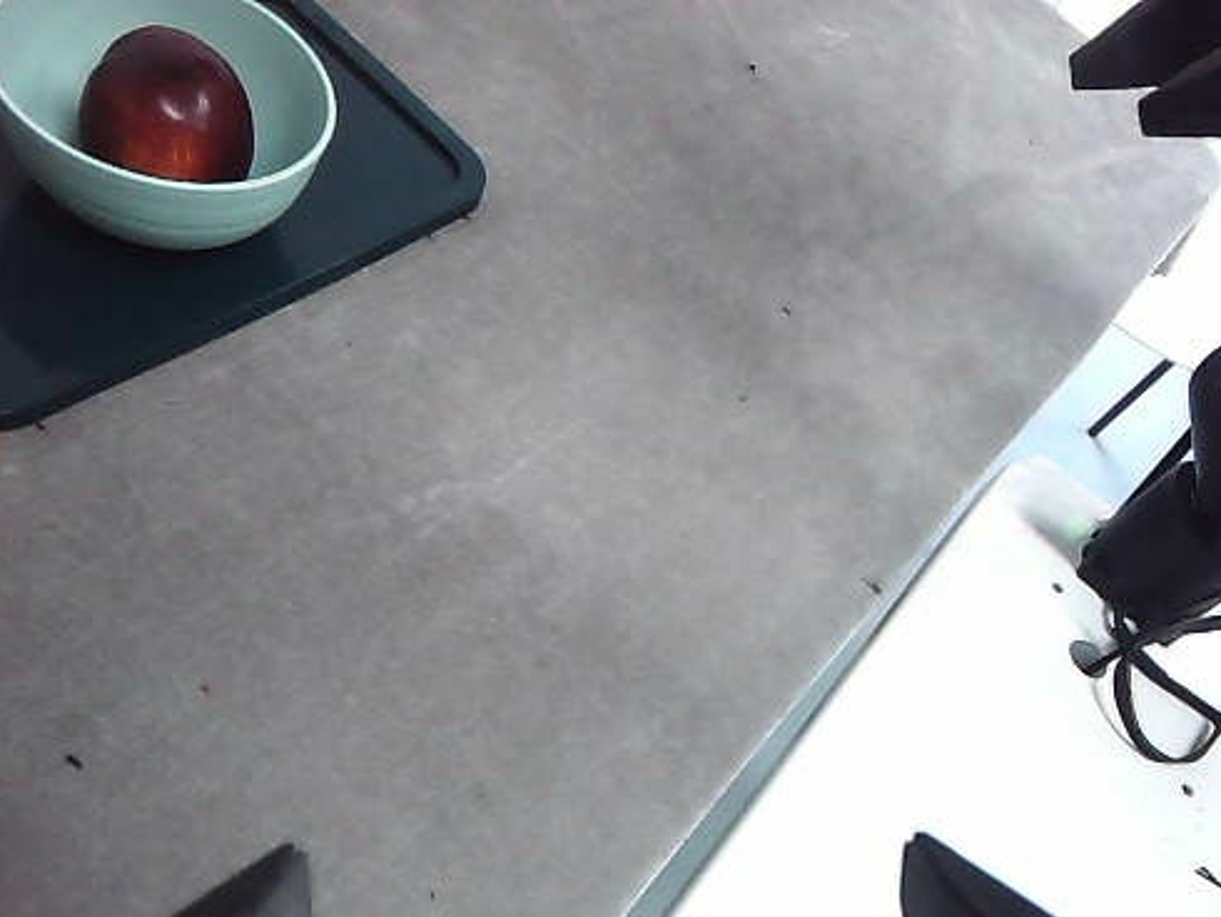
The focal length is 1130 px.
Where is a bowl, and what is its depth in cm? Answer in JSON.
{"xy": [295, 138], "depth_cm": 44.7}
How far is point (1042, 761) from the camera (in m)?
0.481
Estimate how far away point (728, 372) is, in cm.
53.3
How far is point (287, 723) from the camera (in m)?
0.366
